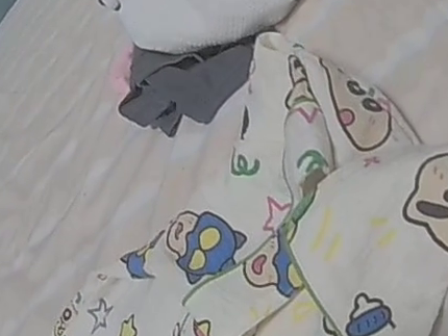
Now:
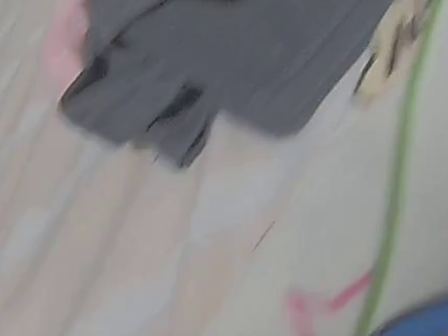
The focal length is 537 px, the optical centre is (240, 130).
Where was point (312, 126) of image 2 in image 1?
[214, 121]
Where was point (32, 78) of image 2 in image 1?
[102, 89]
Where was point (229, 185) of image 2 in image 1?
[185, 143]
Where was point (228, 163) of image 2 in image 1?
[185, 134]
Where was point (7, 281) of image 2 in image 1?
[87, 193]
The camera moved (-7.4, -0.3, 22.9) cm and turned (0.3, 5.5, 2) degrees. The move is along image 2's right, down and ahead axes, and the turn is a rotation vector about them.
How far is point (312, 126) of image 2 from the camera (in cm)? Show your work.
Same point in image 1: (214, 121)
Lens distortion: small
With the camera's turn undone = (214, 121) rotated by (-0.3, -5.5, -2) degrees = (162, 126)
Shift in x = 162 - 312 = -150 px
Pixels from centre = 162 - 240 = -78 px
Depth = (focal length * move right - pixels from centre * move ahead) / shift = (537 * (-7.4) - (-78) * 22.9) / (-150) = (-3973.8 - (-1786.2)) / (-150) = -2187.6 / (-150) = 14.6 cm
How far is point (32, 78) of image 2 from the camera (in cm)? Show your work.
Same point in image 1: (102, 89)
Lens distortion: too large to triangulate
Depth ≈ 30.5 cm
